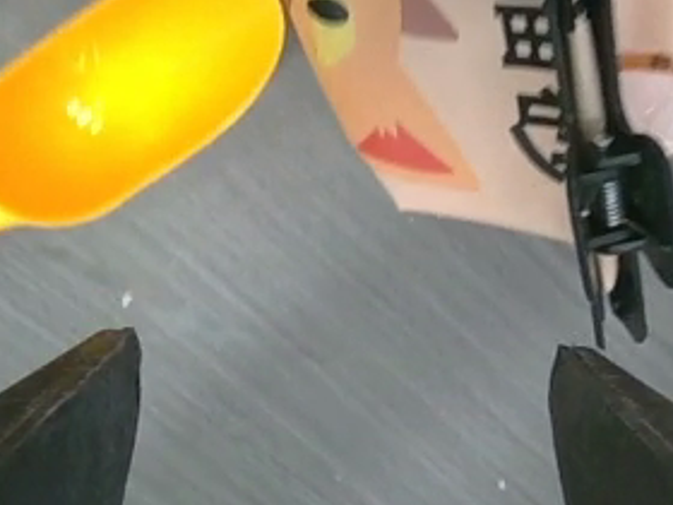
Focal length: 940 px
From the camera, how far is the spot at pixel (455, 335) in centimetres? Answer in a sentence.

That's 41.3 cm.

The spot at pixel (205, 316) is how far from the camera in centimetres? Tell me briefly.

Looks like 39.8 cm.

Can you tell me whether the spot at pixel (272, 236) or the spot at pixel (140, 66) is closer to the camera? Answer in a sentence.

The spot at pixel (140, 66) is nearer.

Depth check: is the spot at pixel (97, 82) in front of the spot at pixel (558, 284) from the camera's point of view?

Yes

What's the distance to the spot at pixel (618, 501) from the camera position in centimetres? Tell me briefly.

Estimated at 10.7 cm.

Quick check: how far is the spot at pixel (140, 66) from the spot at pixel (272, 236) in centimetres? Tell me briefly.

Around 9.2 cm.

